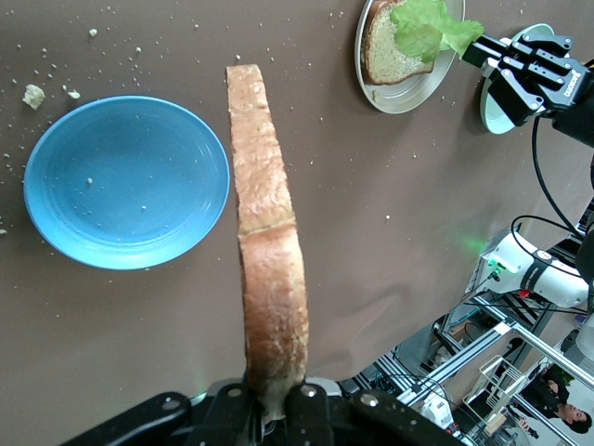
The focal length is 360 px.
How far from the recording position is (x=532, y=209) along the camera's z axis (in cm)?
113.4

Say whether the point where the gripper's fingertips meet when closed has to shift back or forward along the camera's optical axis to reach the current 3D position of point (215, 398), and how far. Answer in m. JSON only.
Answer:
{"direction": "back", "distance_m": 0.052}

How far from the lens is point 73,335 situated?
44.4cm

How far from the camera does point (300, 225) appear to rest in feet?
1.881

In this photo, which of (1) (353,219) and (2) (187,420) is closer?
(2) (187,420)

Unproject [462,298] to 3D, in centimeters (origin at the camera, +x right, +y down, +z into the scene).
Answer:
(53.9, 23.8, 118.9)

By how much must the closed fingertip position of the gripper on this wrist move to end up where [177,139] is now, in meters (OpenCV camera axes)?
(-0.122, -0.156, 0.222)

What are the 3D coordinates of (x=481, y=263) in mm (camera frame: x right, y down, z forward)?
(563, 113, 1114)

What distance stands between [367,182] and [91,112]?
41.9 centimetres

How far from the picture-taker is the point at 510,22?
60.9cm

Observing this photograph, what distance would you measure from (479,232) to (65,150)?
3.198 ft

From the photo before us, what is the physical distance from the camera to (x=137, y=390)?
0.556m

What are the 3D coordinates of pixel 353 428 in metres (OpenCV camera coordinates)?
(0.015, 0.059, 0.105)

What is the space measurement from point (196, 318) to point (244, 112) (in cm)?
47.4

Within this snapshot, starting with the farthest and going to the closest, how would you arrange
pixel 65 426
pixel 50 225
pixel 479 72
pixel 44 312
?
pixel 479 72, pixel 65 426, pixel 44 312, pixel 50 225

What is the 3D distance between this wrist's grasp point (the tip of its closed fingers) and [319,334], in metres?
0.640

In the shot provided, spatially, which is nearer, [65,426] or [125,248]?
[125,248]

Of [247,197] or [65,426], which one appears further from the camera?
[65,426]

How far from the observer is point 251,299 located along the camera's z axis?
0.314 feet

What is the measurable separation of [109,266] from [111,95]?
18.2cm

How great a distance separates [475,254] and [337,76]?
0.800m

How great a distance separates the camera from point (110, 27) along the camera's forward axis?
31.2 centimetres

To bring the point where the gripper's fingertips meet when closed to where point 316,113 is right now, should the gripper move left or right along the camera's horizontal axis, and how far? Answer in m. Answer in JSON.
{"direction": "right", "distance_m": 0.031}

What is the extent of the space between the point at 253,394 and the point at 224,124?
35.8 centimetres

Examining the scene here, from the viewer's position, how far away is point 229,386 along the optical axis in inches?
4.66

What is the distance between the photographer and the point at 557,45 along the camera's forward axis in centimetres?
43.6

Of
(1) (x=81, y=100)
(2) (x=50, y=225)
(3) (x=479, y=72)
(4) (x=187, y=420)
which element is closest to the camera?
(4) (x=187, y=420)
